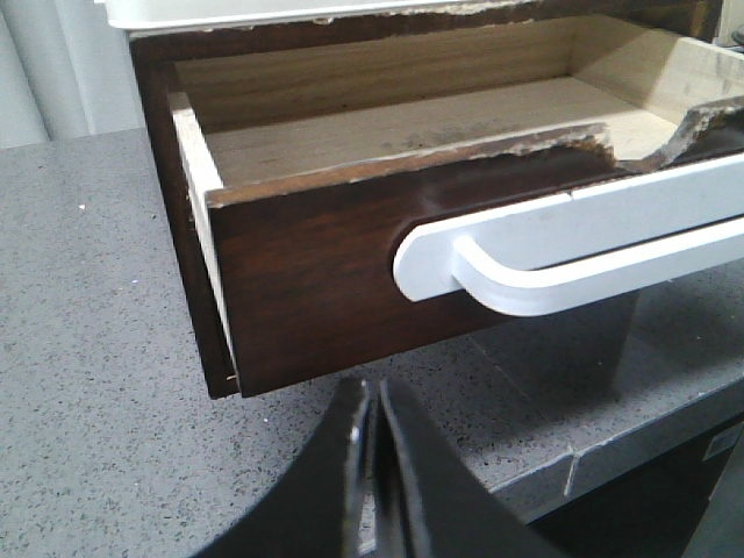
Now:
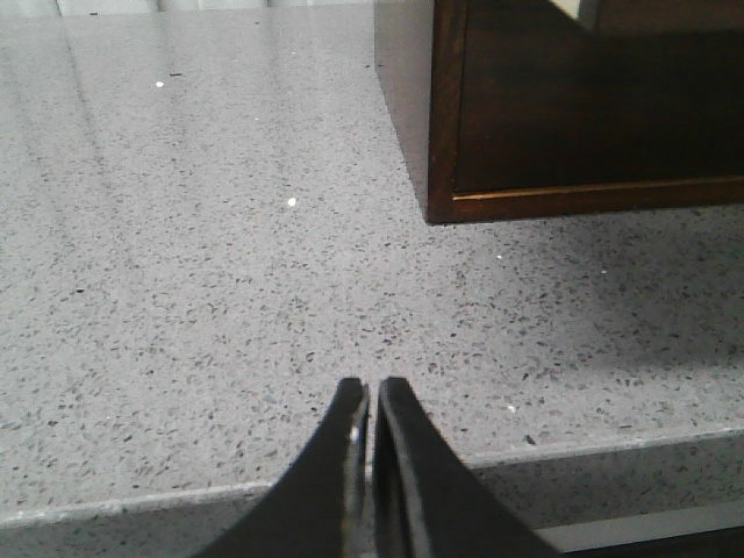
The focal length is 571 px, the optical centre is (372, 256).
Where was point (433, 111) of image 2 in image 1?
[195, 331]
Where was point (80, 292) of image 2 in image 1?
out of view
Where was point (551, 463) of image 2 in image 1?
out of view
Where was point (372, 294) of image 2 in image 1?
[170, 481]
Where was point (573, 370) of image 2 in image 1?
hidden
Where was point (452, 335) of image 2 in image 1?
[231, 504]
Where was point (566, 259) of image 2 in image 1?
[312, 411]
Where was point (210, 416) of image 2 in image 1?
out of view
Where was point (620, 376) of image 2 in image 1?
hidden
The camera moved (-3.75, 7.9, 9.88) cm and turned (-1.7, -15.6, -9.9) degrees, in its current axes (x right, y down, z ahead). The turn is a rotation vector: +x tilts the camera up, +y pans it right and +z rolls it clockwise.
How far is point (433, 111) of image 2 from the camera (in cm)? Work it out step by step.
Same point in image 1: (195, 331)
Lens distortion: small
Without the rotation = (195, 331) rotated by (1.7, 15.6, 9.9) degrees = (347, 294)
Parallax in y = 294 - 111 = 183 px
Pixels from centre = 294 - 256 = 38 px
Depth = (focal length × move down - pixels from centre × move ahead) / parallax = (571 × 7.9 - 38 × 9.88) / 183 = (4510.9 - 375.44) / 183 = 4135.46 / 183 = 22.6 cm
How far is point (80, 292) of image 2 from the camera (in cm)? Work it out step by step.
Same point in image 1: out of view, so can't triangulate
Depth ≈ 22.5 cm
